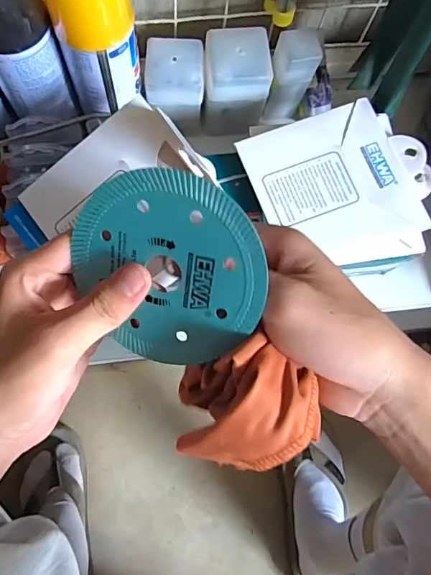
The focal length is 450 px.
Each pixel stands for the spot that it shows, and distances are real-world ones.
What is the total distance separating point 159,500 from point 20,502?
221 millimetres

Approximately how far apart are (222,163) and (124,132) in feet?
0.32

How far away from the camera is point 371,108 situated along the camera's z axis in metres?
0.42

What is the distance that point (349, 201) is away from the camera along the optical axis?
1.298 ft

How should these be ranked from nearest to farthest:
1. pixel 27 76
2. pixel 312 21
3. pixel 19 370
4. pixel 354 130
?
pixel 19 370 → pixel 27 76 → pixel 354 130 → pixel 312 21

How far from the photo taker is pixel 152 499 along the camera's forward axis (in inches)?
29.08

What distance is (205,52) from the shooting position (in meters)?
0.44

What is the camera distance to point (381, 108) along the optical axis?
43.0cm

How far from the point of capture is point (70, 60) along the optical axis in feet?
1.24

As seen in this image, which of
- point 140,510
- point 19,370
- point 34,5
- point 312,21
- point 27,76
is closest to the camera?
point 19,370

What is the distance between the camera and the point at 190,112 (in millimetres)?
461

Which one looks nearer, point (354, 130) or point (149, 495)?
point (354, 130)

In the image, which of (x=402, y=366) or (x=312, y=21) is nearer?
(x=402, y=366)

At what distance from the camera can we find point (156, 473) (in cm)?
75.2

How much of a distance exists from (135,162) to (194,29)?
207 millimetres

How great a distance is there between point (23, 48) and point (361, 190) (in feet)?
0.99

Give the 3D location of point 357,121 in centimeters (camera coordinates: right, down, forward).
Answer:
(12.8, -15.0, 41.4)

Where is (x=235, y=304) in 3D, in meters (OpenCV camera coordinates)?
(0.010, 0.008, 0.220)

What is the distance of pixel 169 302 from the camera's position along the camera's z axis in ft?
0.76

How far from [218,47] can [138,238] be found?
0.29m

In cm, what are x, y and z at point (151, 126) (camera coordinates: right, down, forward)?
(-5.0, -12.5, 34.9)

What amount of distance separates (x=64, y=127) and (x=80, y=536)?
575 mm
